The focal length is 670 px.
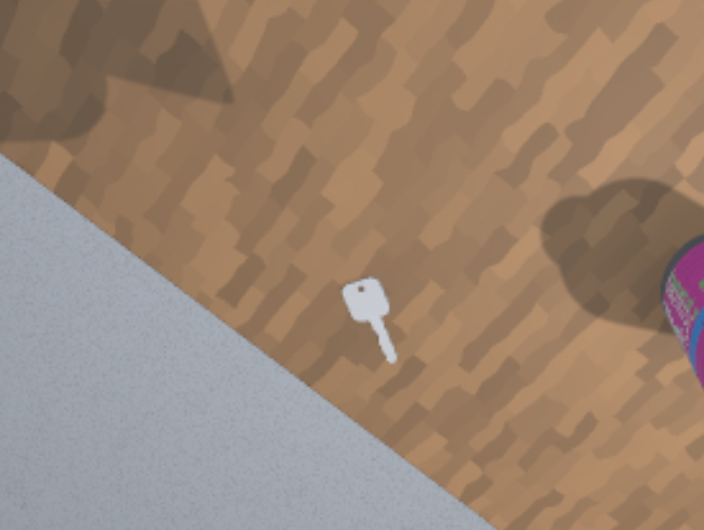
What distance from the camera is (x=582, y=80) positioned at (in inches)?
13.78

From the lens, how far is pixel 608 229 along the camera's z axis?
36.3 centimetres

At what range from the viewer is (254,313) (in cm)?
43.3

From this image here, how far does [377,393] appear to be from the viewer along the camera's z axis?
0.427 m

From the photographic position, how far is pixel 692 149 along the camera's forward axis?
1.120ft

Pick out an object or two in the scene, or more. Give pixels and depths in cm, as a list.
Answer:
- key (369, 311): 41.0 cm

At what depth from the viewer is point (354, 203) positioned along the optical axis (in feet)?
1.309

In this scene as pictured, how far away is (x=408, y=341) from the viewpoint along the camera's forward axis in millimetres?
412
